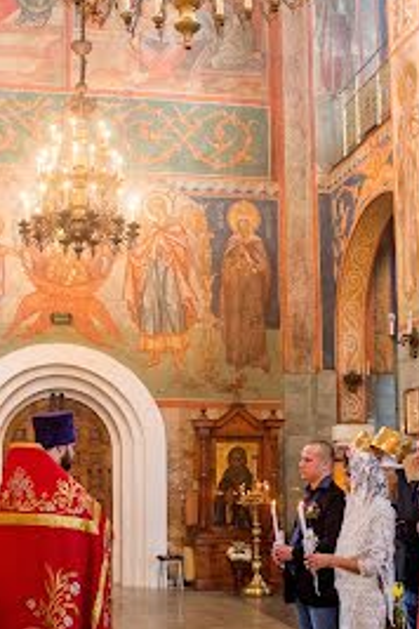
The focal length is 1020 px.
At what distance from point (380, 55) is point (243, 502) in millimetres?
7079

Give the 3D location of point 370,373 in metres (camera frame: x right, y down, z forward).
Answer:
(2.45, 0.90, 15.57)

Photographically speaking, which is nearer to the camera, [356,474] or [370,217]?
[356,474]

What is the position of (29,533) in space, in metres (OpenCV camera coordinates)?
(-0.87, 1.06, 4.86)

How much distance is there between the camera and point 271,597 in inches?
548

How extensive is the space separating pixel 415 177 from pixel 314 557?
639 centimetres

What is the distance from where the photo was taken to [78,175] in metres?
12.9

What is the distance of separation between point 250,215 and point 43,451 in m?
11.8

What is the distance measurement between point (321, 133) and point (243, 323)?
327cm

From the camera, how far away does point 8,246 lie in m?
15.5

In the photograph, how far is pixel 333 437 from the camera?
596 inches

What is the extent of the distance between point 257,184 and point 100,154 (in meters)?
3.88

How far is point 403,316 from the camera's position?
1068cm

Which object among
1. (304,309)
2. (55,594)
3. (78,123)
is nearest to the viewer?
(55,594)

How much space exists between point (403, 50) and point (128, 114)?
6.35 metres

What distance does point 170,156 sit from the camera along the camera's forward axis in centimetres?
1637

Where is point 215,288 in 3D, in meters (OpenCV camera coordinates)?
(0.09, -0.41, 16.10)

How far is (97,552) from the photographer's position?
4990 millimetres

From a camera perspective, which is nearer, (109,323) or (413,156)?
(413,156)

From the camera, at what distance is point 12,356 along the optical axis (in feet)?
49.7

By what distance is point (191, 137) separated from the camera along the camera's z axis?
1655 cm

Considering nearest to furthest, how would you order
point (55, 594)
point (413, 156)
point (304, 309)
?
point (55, 594), point (413, 156), point (304, 309)

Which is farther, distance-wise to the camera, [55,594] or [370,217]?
[370,217]
